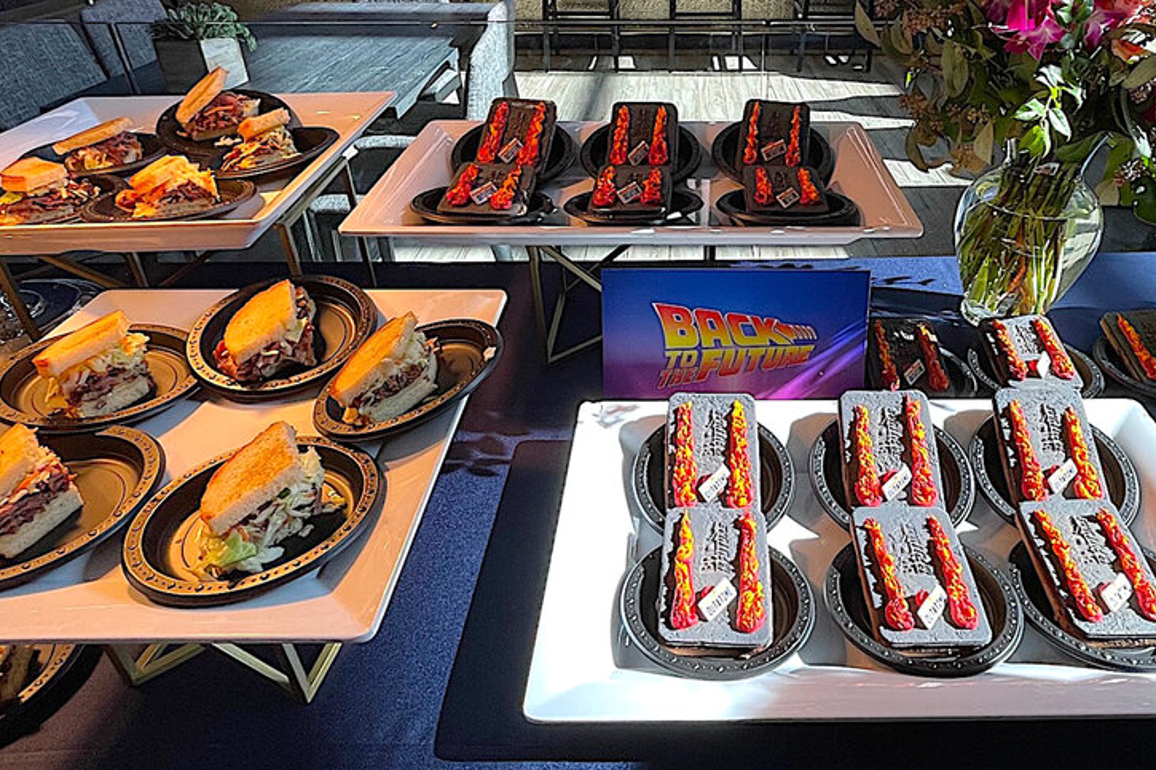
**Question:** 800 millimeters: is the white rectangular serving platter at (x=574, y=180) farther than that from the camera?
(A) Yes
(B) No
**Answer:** A

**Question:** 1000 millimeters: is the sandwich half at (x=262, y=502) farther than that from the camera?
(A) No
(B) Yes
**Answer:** A

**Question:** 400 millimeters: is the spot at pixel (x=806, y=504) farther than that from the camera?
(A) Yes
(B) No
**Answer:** A

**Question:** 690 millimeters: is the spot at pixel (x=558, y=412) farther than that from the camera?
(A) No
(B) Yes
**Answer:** B

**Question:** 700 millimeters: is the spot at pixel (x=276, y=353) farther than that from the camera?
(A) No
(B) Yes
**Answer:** B

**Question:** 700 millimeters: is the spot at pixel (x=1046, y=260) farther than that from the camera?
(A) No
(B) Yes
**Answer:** B

